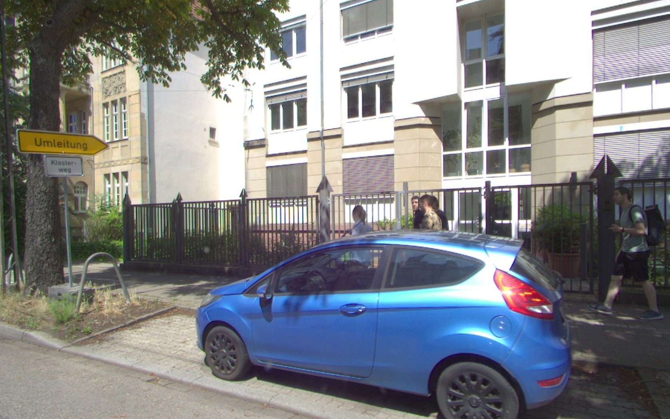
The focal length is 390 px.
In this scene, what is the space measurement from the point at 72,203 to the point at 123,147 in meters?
4.29

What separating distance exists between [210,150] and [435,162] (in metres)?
16.7

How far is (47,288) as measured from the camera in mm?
7022

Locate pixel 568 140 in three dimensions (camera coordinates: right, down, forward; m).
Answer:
(6.99, -1.99, 11.94)

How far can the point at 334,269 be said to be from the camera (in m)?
4.90

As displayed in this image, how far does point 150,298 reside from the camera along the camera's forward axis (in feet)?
24.6

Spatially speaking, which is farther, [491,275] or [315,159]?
[315,159]

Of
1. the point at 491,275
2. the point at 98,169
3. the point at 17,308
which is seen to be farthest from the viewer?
the point at 98,169

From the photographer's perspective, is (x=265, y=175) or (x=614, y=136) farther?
(x=265, y=175)

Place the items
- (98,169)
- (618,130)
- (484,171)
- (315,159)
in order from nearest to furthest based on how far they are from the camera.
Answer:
(618,130), (484,171), (315,159), (98,169)

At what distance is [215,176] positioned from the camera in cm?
2615

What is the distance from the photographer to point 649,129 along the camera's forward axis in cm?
1108

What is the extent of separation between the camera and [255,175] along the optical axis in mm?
17516

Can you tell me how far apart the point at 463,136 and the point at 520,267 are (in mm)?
11722

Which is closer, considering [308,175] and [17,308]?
[17,308]

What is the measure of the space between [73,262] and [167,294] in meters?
9.89

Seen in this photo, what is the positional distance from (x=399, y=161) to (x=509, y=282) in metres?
11.8

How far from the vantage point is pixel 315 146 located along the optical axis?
16.1 metres

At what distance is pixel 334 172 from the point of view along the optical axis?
1565 cm

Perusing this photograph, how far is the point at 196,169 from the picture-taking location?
2473 centimetres

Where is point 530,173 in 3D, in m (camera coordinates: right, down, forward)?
(6.37, -1.12, 12.91)

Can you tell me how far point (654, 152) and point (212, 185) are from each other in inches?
887

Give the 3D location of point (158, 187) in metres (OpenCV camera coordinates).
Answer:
(-10.11, -1.22, 22.14)
